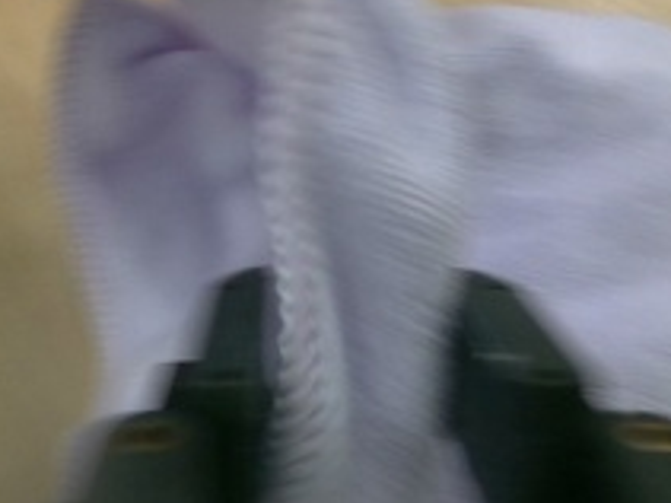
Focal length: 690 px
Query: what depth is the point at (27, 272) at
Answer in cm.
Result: About 19.8 cm
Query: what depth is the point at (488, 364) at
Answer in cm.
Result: About 7.8 cm
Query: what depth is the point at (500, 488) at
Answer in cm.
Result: About 7.5 cm
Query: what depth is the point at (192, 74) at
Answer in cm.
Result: About 17.1 cm
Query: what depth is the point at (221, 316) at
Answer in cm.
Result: About 8.6 cm
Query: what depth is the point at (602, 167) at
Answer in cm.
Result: About 15.3 cm
